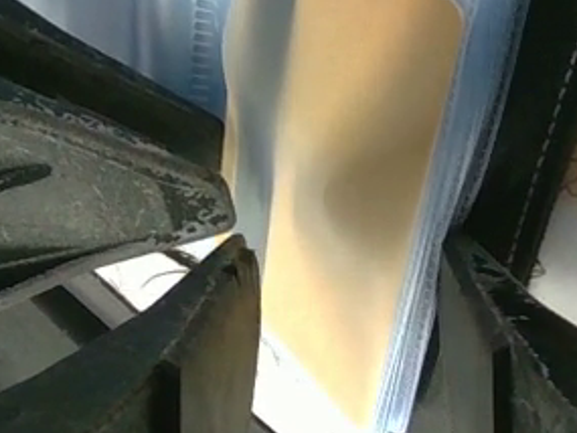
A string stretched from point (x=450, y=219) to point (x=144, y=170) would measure 0.055 metres.
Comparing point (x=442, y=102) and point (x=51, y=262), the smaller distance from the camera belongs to point (x=442, y=102).
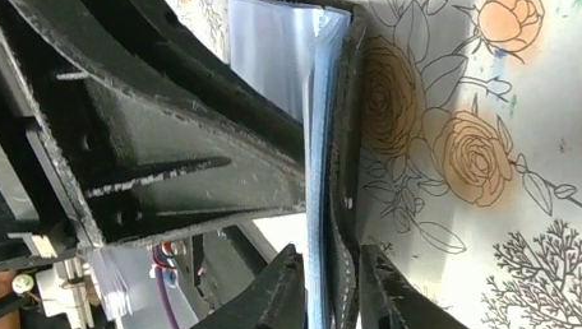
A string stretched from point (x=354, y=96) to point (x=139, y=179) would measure 0.076 metres.
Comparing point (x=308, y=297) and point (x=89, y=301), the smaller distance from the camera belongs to point (x=308, y=297).
